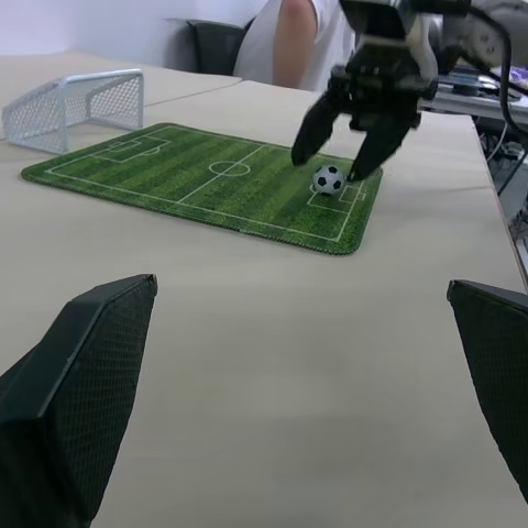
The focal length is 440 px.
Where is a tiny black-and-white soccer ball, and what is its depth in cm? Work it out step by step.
Position in the image: (328, 178)
Opposite edges: (314, 182), (343, 178)
Apparent size = sqrt((343 - 314)^2 + (182 - 178)^2) = 29 px
Real size ≈ 2.1 cm
Depth = focal length * real size / apparent size = 440 * 2.1 / 29 = 31.9 cm
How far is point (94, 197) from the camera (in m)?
0.27
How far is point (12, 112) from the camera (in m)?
0.32
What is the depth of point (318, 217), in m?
0.28
